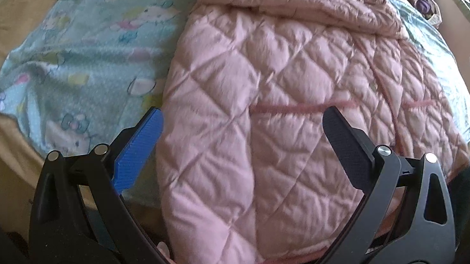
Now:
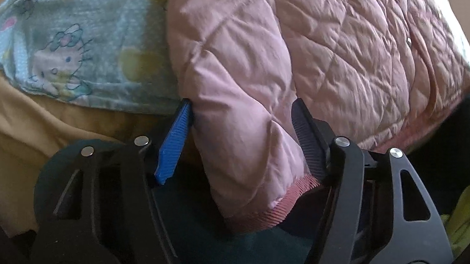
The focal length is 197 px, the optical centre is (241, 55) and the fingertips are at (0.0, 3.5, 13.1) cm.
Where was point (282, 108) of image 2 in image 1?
[240, 221]
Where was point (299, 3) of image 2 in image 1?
[271, 136]
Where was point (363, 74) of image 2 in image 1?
[323, 195]
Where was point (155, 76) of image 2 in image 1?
[145, 180]
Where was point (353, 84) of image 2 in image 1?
[308, 208]
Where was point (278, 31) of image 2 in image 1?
[246, 163]
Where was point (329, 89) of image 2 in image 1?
[284, 212]
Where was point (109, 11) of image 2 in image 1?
[110, 113]
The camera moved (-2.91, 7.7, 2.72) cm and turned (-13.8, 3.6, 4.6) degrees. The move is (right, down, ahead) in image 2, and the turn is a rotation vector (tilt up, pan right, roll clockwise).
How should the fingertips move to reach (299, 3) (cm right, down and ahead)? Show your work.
Same point in image 1: (271, 136)
Lens distortion: too large to triangulate
Estimated depth ~ 16.7 cm
Right of the camera ~ 5.2 cm
Down from the camera ~ -4.7 cm
Offset = (right, down, depth) - fingertips = (5.2, -4.7, 16.7) - (0.0, 3.5, 13.1) = (5.2, -8.2, 3.6) cm
If I closed now, would that point be between the fingertips? no
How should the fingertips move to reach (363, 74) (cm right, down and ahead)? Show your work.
Same point in image 1: (323, 195)
Lens distortion: too large to triangulate
Estimated depth ~ 14.9 cm
Right of the camera ~ 10.7 cm
Down from the camera ~ 1.6 cm
Offset = (right, down, depth) - fingertips = (10.7, 1.6, 14.9) - (0.0, 3.5, 13.1) = (10.7, -1.9, 1.8) cm
If I closed now, would that point be between the fingertips? no
